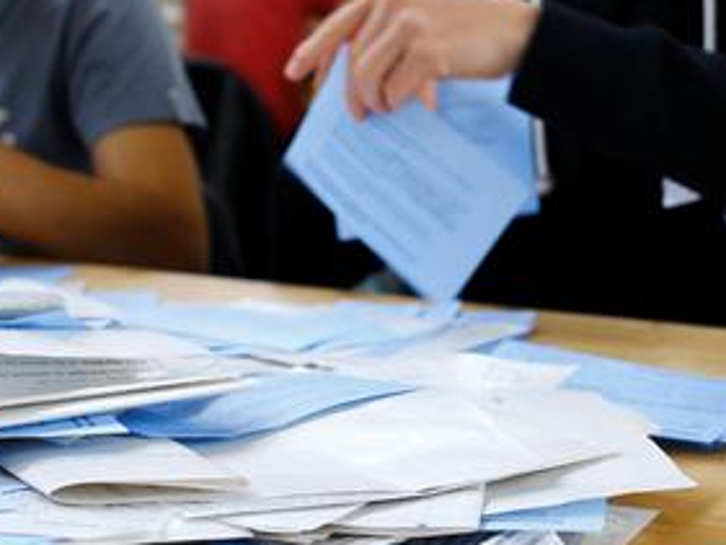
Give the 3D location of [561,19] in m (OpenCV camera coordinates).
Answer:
(0.16, -0.20, 1.22)

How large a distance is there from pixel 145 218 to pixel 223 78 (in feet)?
1.71

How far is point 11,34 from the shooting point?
6.56 feet

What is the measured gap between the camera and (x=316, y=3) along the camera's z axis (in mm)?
4941

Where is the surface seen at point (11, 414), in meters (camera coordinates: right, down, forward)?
(-0.17, 0.07, 0.75)

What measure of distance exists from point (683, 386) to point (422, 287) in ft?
0.83

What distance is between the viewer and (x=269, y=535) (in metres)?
0.67

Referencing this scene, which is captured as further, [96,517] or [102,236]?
[102,236]

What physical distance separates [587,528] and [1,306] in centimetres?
47

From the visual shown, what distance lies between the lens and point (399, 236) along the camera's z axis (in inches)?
47.4

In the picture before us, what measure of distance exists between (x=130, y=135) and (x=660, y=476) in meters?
1.25

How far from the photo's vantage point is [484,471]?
718mm

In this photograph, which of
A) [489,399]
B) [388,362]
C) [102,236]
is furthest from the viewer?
[102,236]

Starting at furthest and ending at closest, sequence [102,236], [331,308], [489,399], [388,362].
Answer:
[102,236]
[331,308]
[388,362]
[489,399]

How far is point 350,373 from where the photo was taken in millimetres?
969

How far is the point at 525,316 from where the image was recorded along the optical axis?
1263 millimetres

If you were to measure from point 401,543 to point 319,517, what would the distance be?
4cm

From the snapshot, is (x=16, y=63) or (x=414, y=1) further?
(x=16, y=63)

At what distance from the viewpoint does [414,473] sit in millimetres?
723

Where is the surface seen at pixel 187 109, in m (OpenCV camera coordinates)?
(-0.22, -0.20, 1.95)

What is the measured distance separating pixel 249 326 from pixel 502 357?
0.20m

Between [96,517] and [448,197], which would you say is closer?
[96,517]

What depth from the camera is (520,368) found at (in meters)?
1.01
